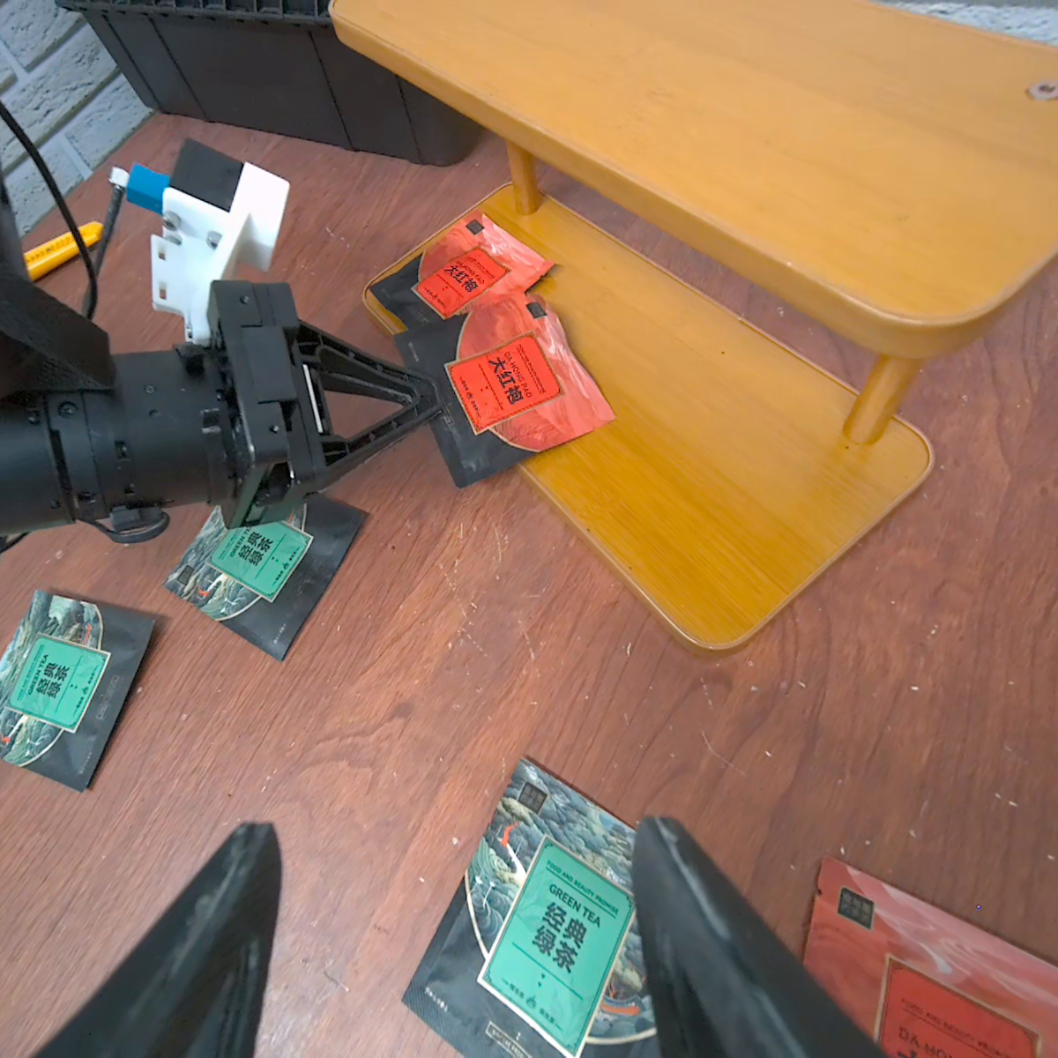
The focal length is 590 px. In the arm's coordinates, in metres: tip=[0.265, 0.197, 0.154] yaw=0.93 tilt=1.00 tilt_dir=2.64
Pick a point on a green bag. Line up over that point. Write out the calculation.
Green bag: pixel (545, 924)
Going straight down, the gripper lands at: (543, 876)
Error right in the picture: about 0.000 m
Error up in the picture: about -0.014 m
Picture right, in the arm's axes = (cos(yaw), sin(yaw)) = (cos(0.93), sin(0.93)) = (0.598, 0.802)
Picture up, in the arm's axes = (-sin(yaw), cos(yaw)) = (-0.802, 0.598)
Move = error right * picture right + error up * picture up = 0.000 * (0.598, 0.802) + (-0.014) * (-0.802, 0.598) = (0.011, -0.008) m
New position = tip + move = (0.265, 0.197) + (0.011, -0.008) = (0.276, 0.189) m
Distance to move = sqrt(0.011^2 + (-0.008)^2) = 0.014 m
Already lined up (within 0.02 m)? 0.014 < 0.02, so yes
